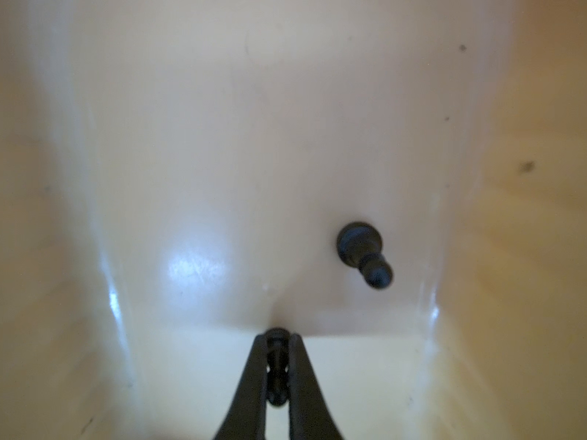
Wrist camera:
pixel x=320, y=209 to the black pawn seen at x=276, y=365 dist: 55 mm.
range to pixel x=508, y=55: 72 mm.
front-most of the black pawn seen at x=276, y=365, pixel x=137, y=75: Pixel x=137, y=75.
pixel x=216, y=179 depth value: 82 mm.
pixel x=274, y=186 observed depth: 84 mm.
measured distance pixel x=137, y=75 to pixel x=50, y=60: 25 mm.
